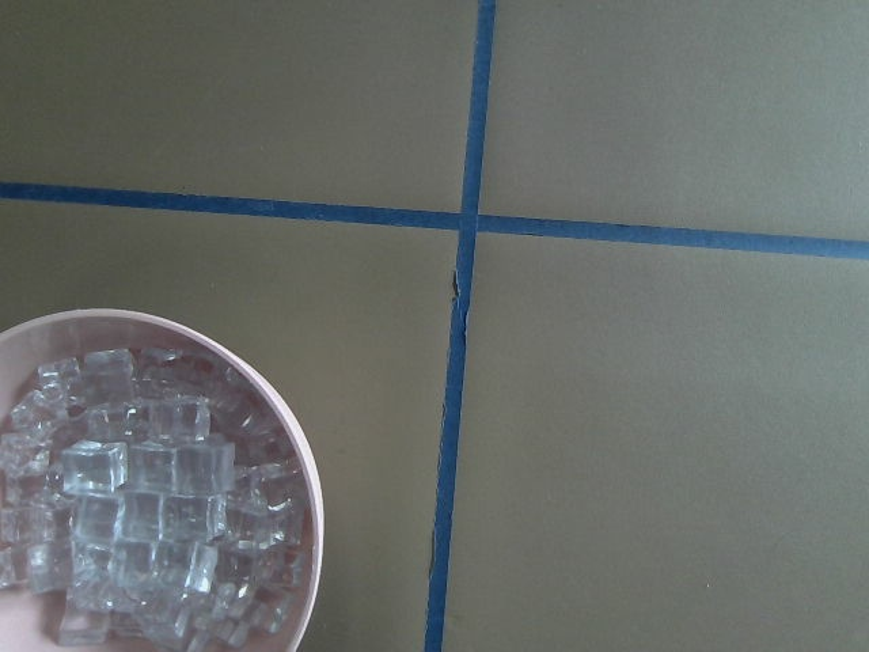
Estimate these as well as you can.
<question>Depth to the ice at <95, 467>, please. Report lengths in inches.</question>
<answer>~12.4 inches</answer>
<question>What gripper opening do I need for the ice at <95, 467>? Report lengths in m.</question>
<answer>~0.031 metres</answer>
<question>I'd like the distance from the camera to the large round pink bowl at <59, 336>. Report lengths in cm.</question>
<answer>~29.9 centimetres</answer>
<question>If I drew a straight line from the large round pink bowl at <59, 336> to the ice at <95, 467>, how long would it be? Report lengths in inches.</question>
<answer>~2.7 inches</answer>
